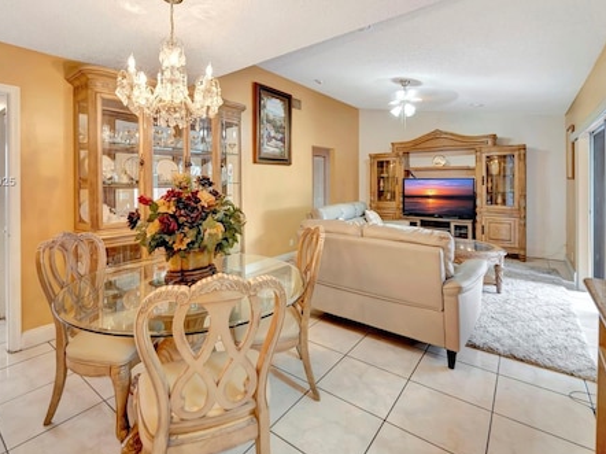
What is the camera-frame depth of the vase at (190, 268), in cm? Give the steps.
Opposite edges: (166, 269), (216, 267)
Real span across the view ≈ 29.6 cm
Span in the image = √((216 - 166)² + (269 - 267)²) = 50 px
Focal length ≈ 320 px
Distance from the camera = focal length × real span / span in the image = 320 × 29.6 / 50 = 189.4 cm
